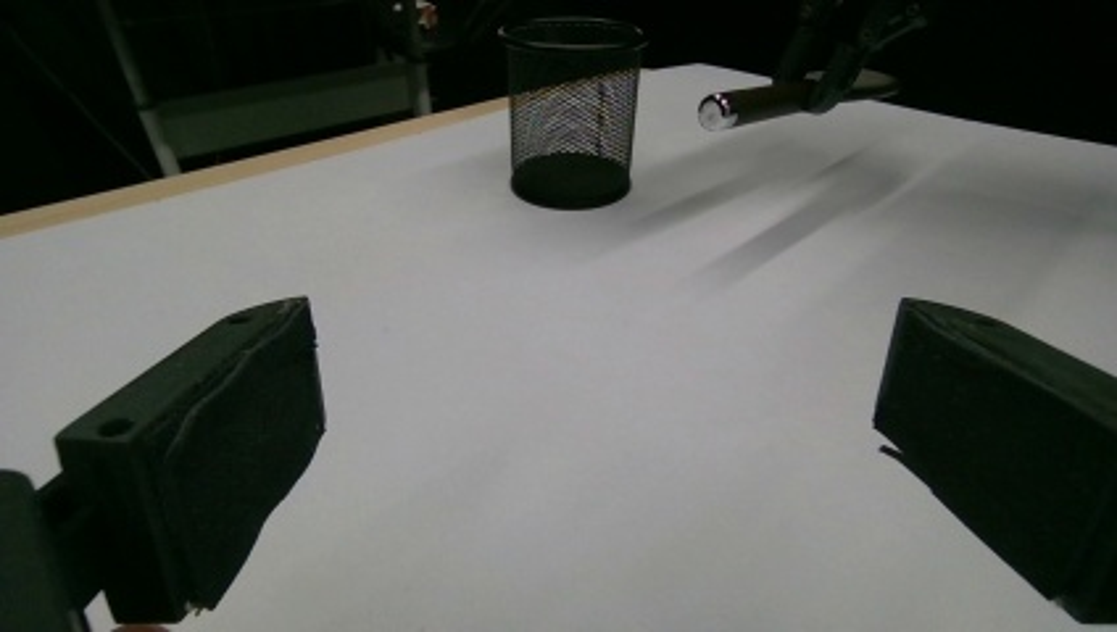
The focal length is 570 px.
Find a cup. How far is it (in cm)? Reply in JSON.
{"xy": [572, 53], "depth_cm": 31.2}
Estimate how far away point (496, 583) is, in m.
0.170
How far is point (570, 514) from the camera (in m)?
0.189
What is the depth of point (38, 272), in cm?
30.7
